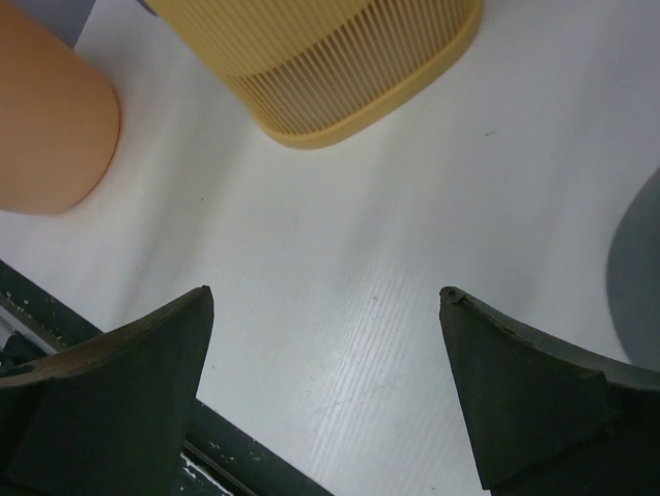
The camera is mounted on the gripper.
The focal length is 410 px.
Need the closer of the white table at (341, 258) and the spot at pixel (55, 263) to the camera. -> Looks like the white table at (341, 258).
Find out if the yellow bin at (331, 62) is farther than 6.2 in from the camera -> Yes
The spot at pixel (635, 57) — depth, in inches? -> Close to 11.2 in.
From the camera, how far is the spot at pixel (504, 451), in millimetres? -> I'd estimate 96 mm.
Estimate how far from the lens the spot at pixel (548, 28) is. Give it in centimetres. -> Roughly 31.2 cm.
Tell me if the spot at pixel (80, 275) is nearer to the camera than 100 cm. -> Yes
